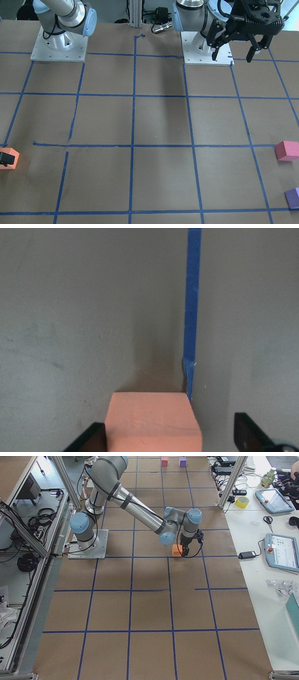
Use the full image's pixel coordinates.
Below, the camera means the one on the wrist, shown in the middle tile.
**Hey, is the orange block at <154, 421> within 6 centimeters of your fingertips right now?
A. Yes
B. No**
A

